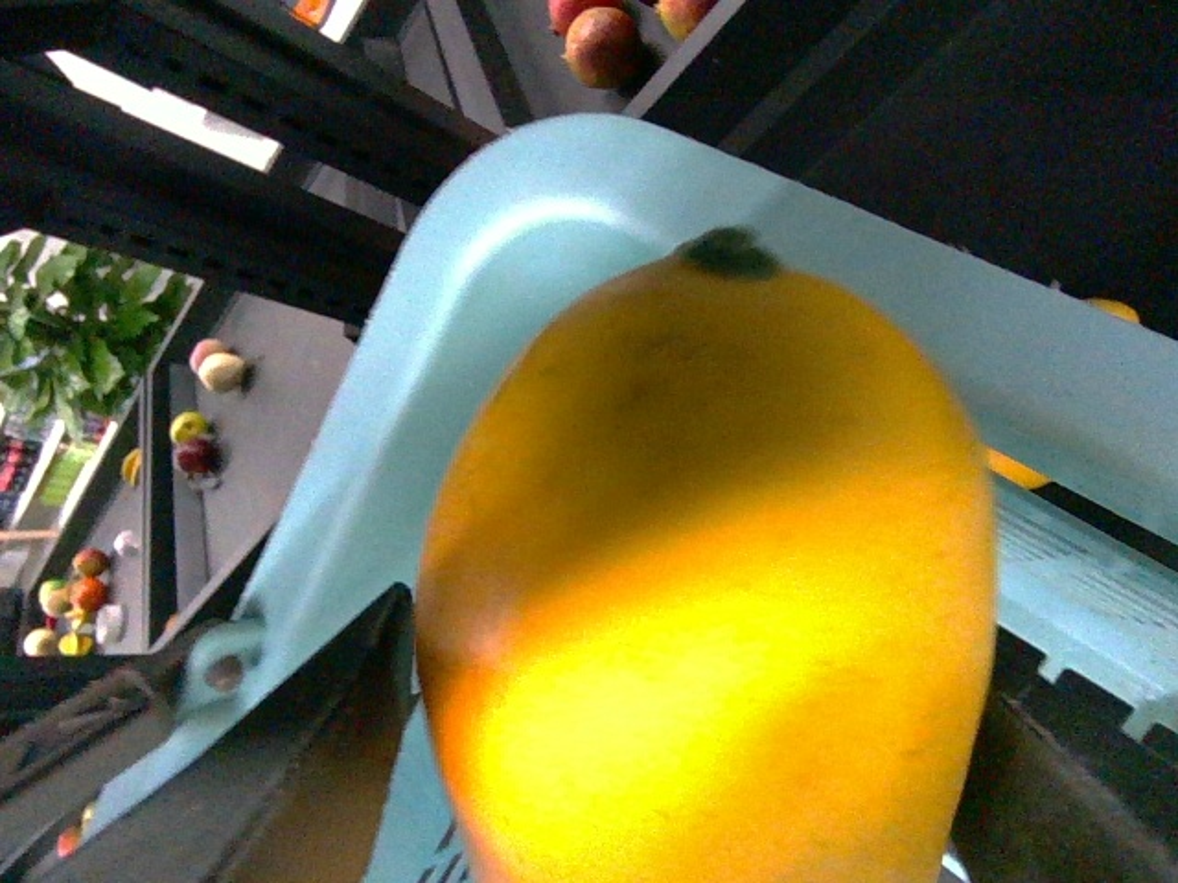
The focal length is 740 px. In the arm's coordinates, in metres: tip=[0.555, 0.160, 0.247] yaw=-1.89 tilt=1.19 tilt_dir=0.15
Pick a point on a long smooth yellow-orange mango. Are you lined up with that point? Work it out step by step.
Long smooth yellow-orange mango: pixel (705, 598)
Spot straight below the gripper: (647, 614)
Offset right in the picture ≈ 0.030 m
Offset up in the picture ≈ -0.007 m, after correcting for the viewing angle (in raw pixels, the point is above the landing spot)
Picture right, in the arm's axes = (cos(yaw), sin(yaw)) = (cos(-1.89), sin(-1.89)) = (-0.314, -0.949)
Picture up, in the arm's axes = (-sin(yaw), cos(yaw)) = (0.949, -0.314)
Move = offset right * picture right + offset up * picture up = 0.030 * (-0.314, -0.949) + (-0.007) * (0.949, -0.314) = (-0.016, -0.026) m
Target = tip + move = (0.555, 0.160) + (-0.016, -0.026) = (0.539, 0.134) m
Distance to move = sqrt((-0.016)^2 + (-0.026)^2) = 0.031 m
Lined up (within 0.02 m)? 0.031 >= 0.02, so no
